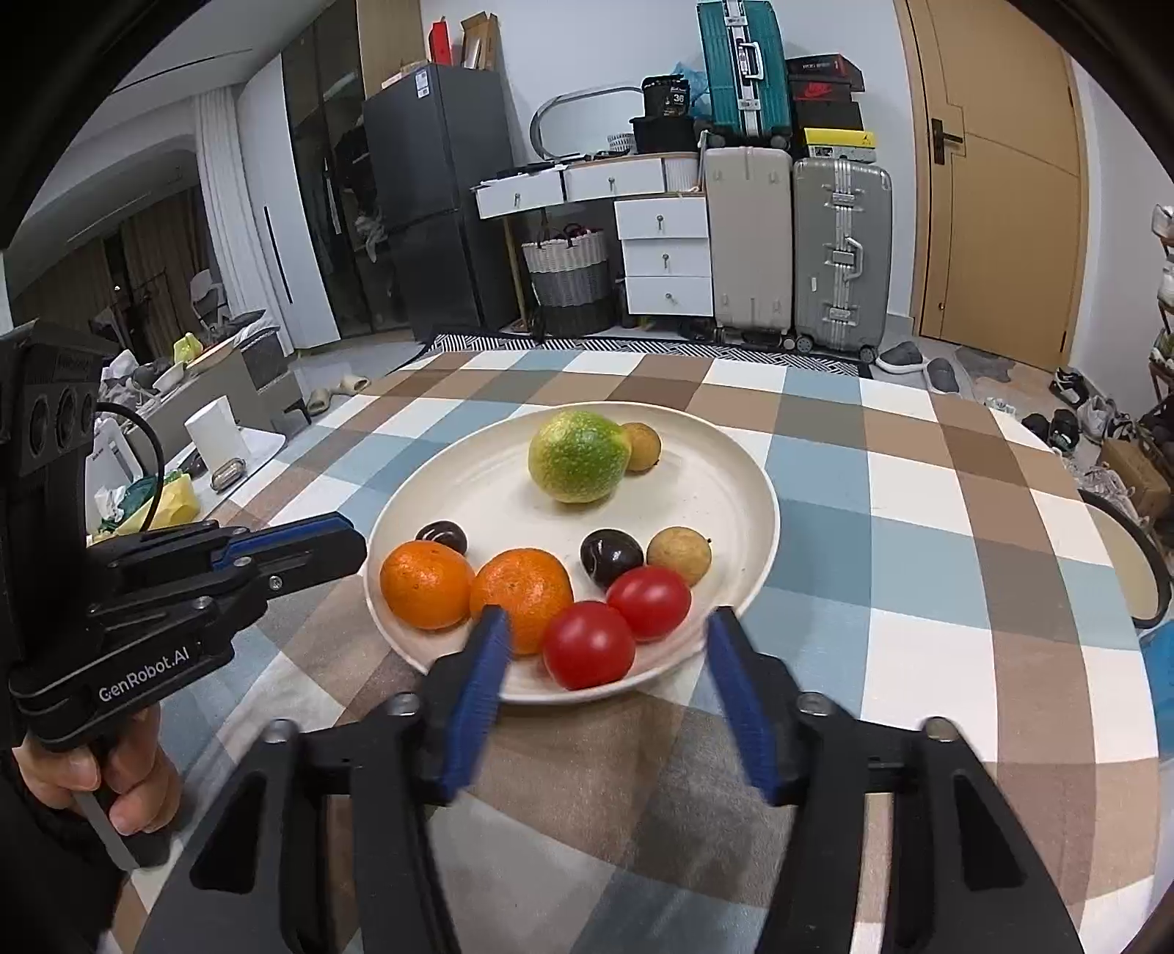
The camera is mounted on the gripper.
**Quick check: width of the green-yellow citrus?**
About 5 centimetres.

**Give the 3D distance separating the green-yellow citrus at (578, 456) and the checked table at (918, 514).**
It comes to 19 centimetres.

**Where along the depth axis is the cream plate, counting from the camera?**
I'd estimate 22 centimetres.

